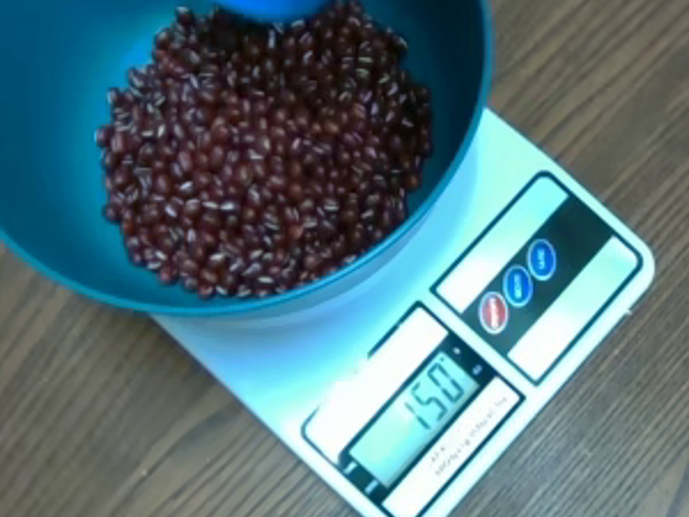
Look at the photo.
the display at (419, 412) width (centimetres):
2.2
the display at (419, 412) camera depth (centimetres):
28.2
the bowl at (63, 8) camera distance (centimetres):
25.9
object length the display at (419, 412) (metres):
0.052
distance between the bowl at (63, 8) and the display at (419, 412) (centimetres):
19.1
